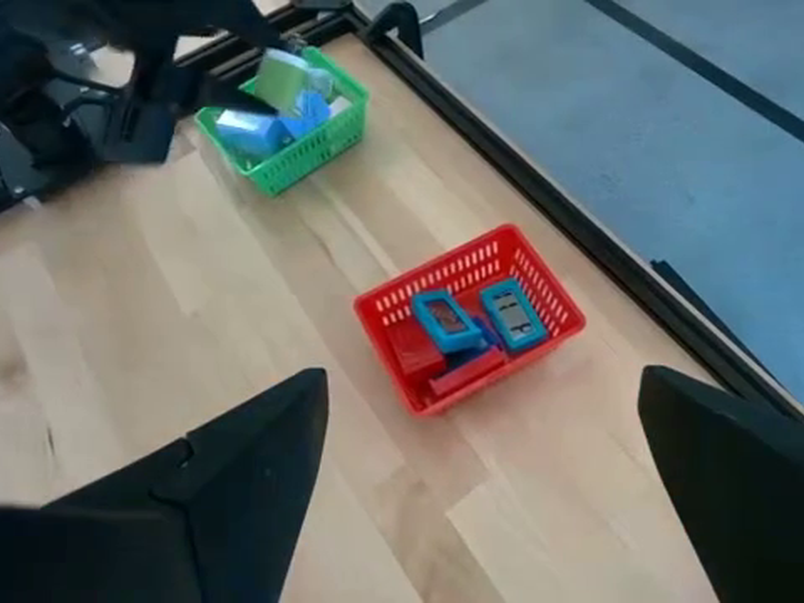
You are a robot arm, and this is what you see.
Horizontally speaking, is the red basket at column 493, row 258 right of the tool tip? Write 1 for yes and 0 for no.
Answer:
1
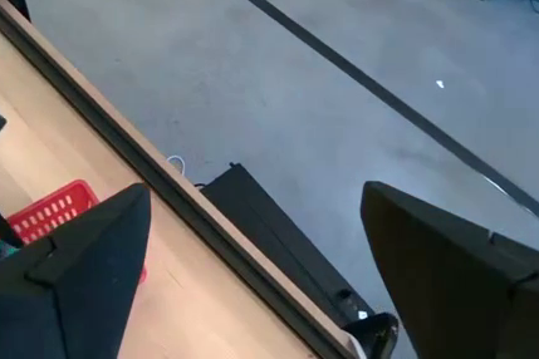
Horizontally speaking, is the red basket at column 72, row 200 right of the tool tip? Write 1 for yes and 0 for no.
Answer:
0
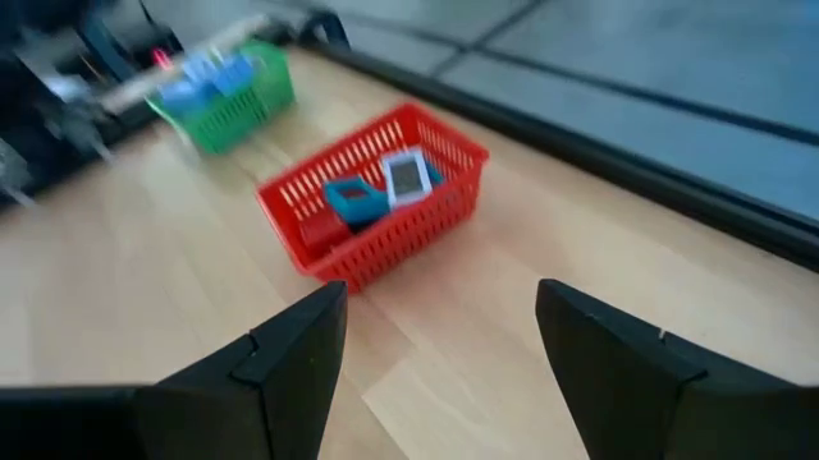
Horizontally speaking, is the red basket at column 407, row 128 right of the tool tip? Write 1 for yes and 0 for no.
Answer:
0
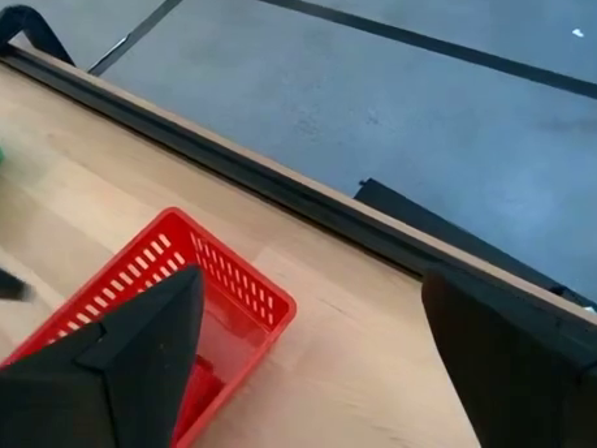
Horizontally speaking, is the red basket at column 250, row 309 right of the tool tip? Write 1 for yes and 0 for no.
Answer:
0
